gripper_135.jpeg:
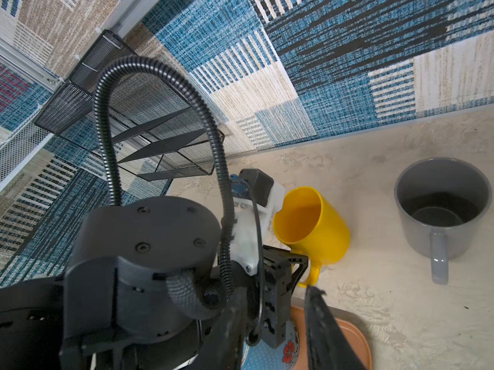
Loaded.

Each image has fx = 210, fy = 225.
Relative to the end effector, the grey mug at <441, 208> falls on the right.
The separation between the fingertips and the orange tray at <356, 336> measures 10.3 in.
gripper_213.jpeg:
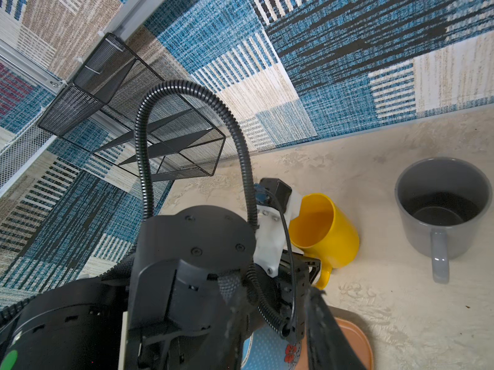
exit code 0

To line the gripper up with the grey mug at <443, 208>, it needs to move 9.4 in to the right.
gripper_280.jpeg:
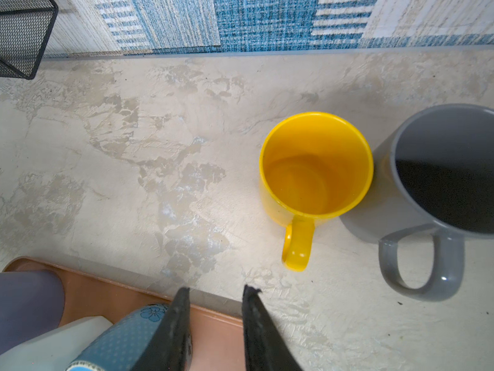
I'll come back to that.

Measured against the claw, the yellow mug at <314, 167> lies right.
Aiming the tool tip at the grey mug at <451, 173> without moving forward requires 7.6 in to the right and 0.7 in up.
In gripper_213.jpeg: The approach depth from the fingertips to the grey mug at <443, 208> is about 7.2 in.
